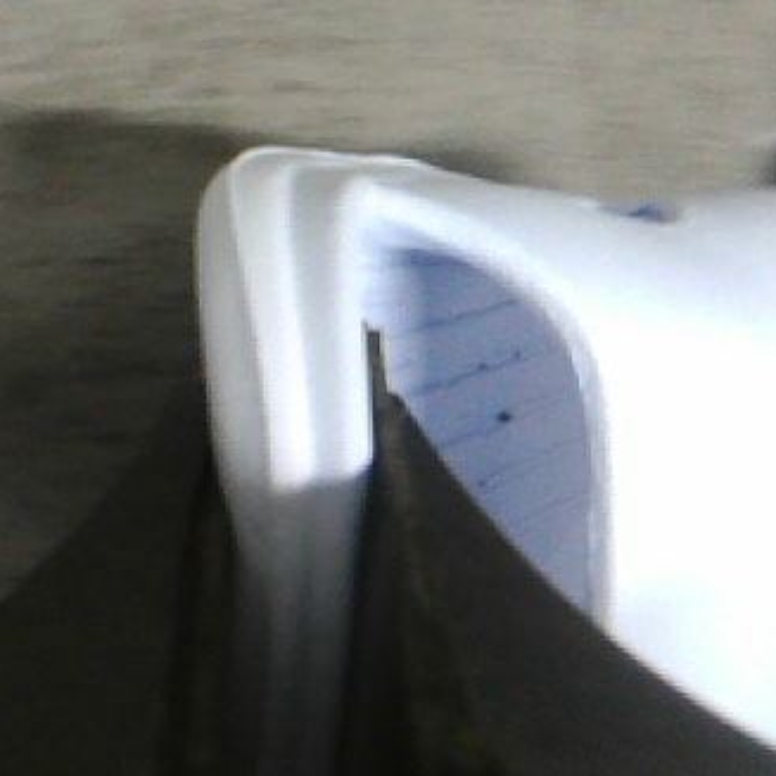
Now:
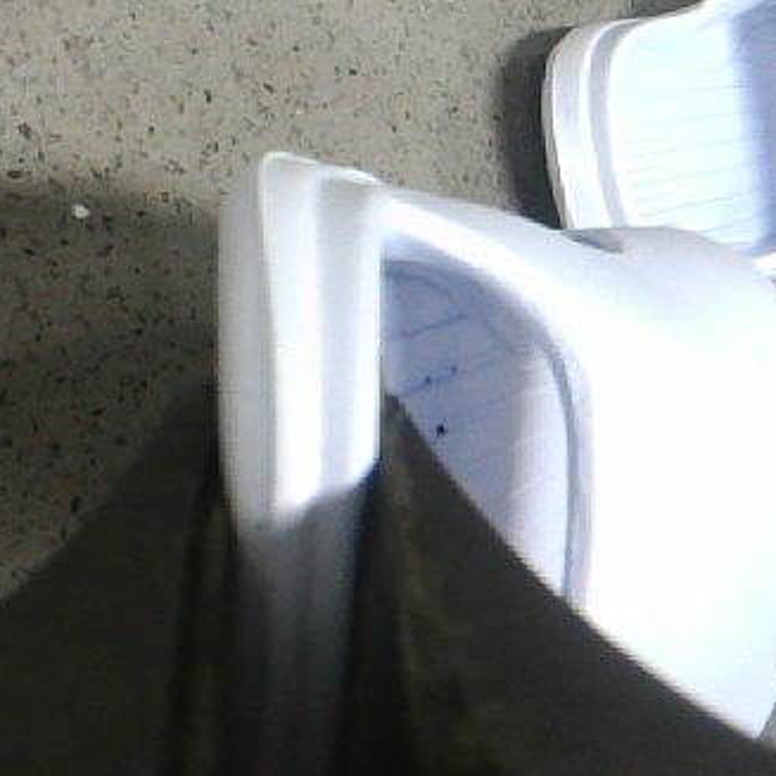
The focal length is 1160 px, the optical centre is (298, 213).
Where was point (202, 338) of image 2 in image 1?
hidden
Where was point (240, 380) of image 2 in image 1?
moved
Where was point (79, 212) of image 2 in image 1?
hidden
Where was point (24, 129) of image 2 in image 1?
hidden
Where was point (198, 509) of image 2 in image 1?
on the gripper
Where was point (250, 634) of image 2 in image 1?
on the gripper
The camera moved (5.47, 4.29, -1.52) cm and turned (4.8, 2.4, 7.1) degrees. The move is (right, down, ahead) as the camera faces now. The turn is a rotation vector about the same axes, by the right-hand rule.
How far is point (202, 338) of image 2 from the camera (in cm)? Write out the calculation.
Match in image 1: hidden, so can't triangulate
Depth by eye ≈ 23.4 cm
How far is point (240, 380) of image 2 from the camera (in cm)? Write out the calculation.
Match in image 1: it moved, so can't triangulate
Depth by eye ≈ 11.3 cm
